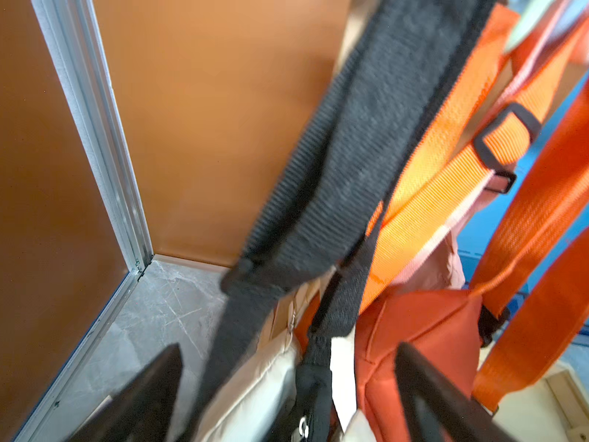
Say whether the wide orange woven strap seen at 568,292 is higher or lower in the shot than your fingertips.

higher

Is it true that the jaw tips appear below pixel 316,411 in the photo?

no

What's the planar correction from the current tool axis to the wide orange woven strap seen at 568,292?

21.0 cm to the right, 4.3 cm down

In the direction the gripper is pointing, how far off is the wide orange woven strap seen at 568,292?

8.0 cm

